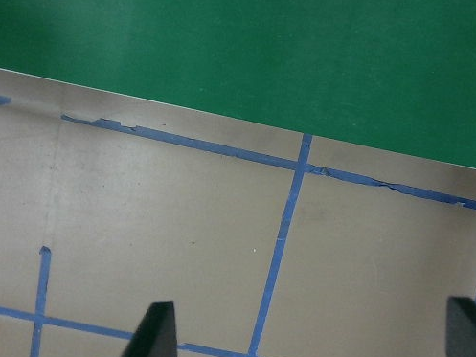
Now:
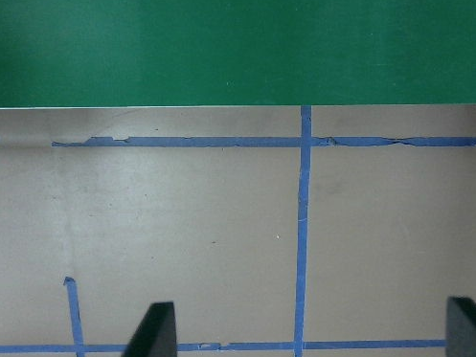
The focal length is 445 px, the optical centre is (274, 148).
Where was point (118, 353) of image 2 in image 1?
[75, 330]
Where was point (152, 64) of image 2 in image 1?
[178, 65]
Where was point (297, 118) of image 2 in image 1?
[297, 143]
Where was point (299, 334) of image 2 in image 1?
[254, 348]
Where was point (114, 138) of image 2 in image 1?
[122, 124]
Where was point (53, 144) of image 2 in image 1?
[62, 116]
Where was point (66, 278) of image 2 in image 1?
[43, 248]
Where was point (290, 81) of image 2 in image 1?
[301, 109]
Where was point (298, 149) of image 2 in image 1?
[292, 172]
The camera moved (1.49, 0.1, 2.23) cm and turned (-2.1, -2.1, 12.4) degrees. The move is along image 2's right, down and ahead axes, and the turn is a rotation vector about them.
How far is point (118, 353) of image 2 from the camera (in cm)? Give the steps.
Same point in image 1: (75, 330)
Lens distortion: small
With the camera's turn undone = (75, 330) rotated by (2.1, 2.1, -12.4) degrees = (137, 344)
Parallax in x = 137 - 118 = 19 px
Pixels from centre = 137 - 274 = -137 px
Depth = (focal length · move right - pixels from centre · move ahead) / parallax = (445 · 1.49 - (-137) · 2.23) / 19 = (663.05 - (-305.51)) / 19 = 968.56 / 19 = 51.0 cm
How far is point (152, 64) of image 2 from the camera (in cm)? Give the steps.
Same point in image 1: (178, 65)
Lens distortion: small
With the camera's turn undone = (178, 65) rotated by (2.1, 2.1, -12.4) degrees = (177, 70)
Parallax in x = 177 - 152 = 25 px
Pixels from centre = 177 - 274 = -97 px
Depth = (focal length · move right - pixels from centre · move ahead) / parallax = (445 · 1.49 - (-97) · 2.23) / 25 = (663.05 - (-216.31)) / 25 = 879.36 / 25 = 35.2 cm
